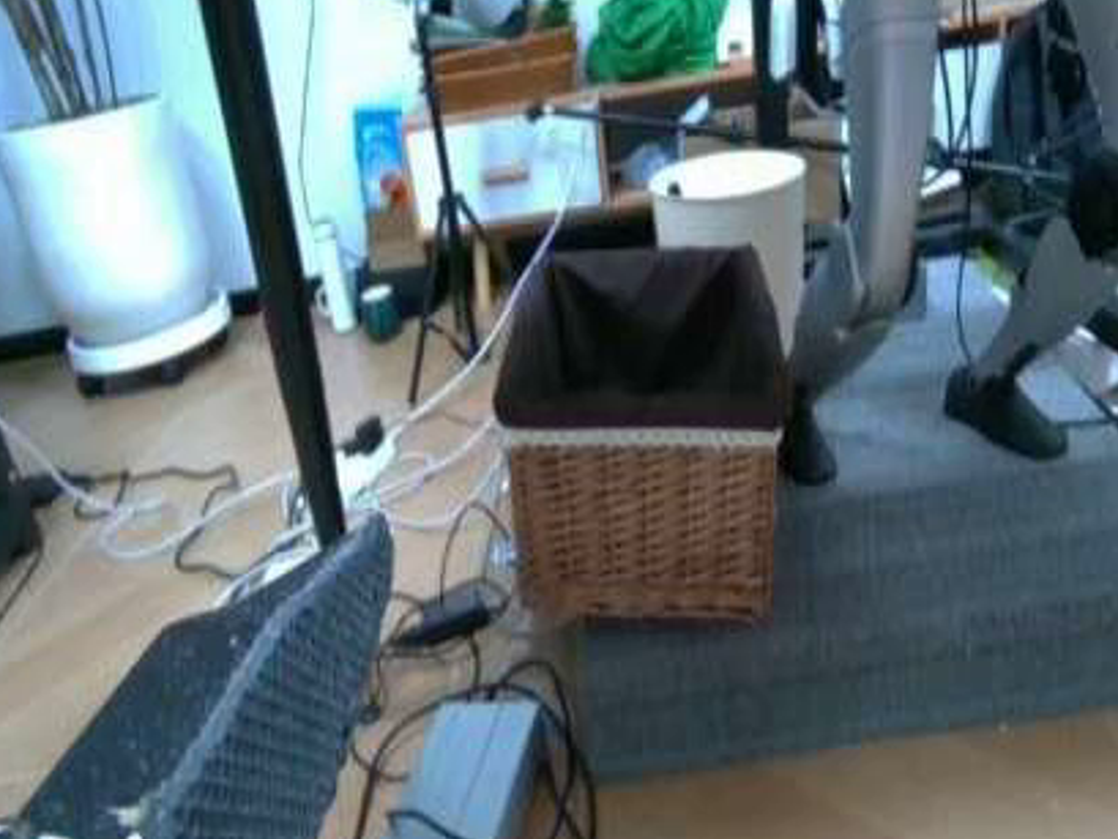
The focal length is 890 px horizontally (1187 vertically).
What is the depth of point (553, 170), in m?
2.194
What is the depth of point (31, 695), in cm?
130.4
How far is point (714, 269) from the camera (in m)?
1.276
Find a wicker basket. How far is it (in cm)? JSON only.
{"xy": [641, 435], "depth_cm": 93.3}
